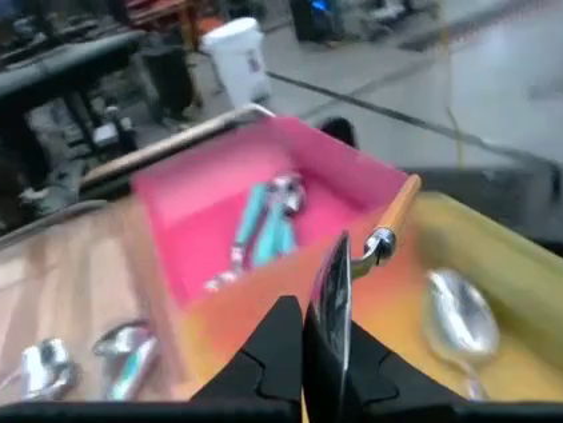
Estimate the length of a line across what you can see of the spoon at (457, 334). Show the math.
Physical size ≈ 4.2 cm
Edges: (432, 348), (493, 317)
Size in pixels = √((493 − 432)² + (348 − 317)²) = 68 px
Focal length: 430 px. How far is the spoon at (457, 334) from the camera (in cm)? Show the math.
Distance = focal length × physical size / size in pixels = 430 × 4.2 / 68 = 26.6 cm
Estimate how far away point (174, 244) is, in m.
0.492
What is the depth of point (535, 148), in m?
2.105
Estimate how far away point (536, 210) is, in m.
0.772
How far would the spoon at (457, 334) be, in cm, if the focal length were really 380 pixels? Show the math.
Distance = focal length × physical size / size in pixels = 380 × 4.2 / 68 = 23.5 cm
